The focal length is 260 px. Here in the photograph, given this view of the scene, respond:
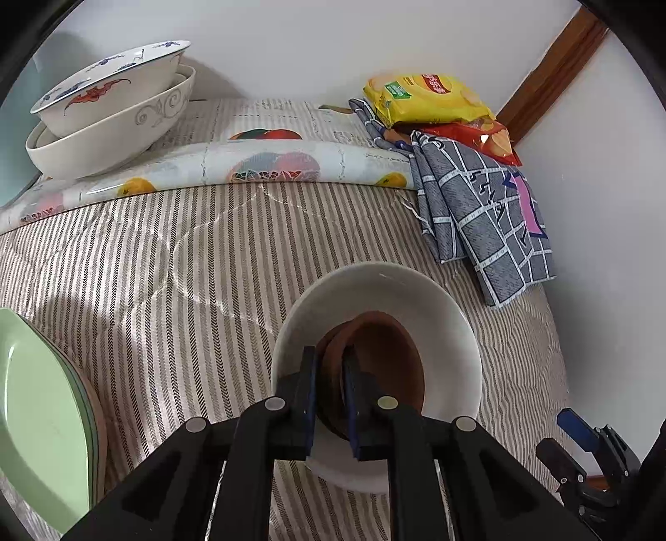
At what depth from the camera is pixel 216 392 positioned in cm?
13.8

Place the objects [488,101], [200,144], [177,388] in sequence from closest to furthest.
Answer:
[177,388] → [200,144] → [488,101]

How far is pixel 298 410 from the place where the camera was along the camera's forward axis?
0.076 meters

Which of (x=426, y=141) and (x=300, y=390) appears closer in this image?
(x=300, y=390)

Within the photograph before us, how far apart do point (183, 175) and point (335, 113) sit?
0.803ft

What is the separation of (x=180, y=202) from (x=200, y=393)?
15.0cm

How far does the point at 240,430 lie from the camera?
63 mm

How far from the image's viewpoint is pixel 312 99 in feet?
1.005

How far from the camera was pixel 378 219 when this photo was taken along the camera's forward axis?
0.236 meters

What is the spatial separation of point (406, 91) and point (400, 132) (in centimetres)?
6.1

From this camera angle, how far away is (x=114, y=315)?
0.130m

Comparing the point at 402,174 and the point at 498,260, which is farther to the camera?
the point at 402,174

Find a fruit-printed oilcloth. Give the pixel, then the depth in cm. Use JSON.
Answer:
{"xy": [267, 167], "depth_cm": 19.2}

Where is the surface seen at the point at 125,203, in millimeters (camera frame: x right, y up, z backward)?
(-176, 74, -159)

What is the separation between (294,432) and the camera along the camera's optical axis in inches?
2.73

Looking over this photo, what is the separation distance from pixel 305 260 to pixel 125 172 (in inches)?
7.11

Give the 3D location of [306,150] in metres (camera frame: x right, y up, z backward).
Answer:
(-0.020, 0.124, -0.204)

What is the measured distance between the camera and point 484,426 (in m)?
0.185
